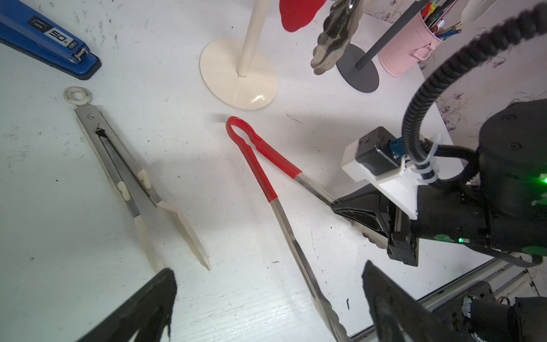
the blue stapler at pixel (47, 38) camera distance: 21.1 cm
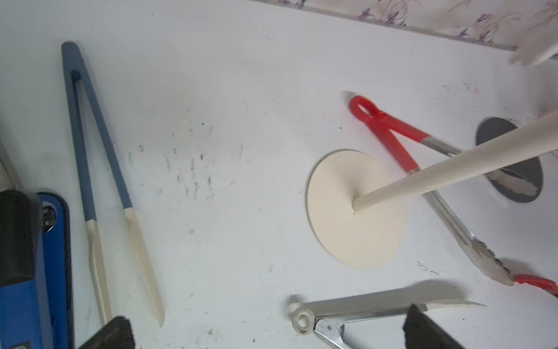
the cream rack at pixel (351, 235) camera distance: 34.0 cm
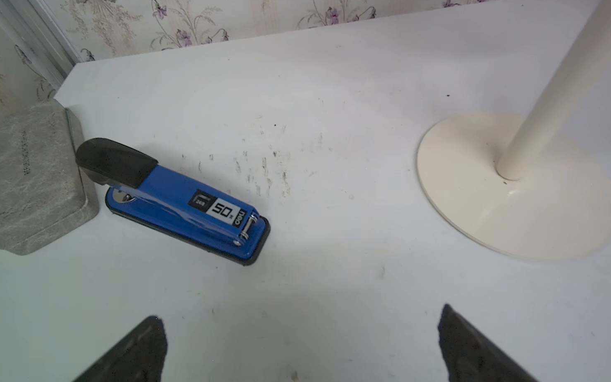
point (292, 142) camera distance: 27.2 cm
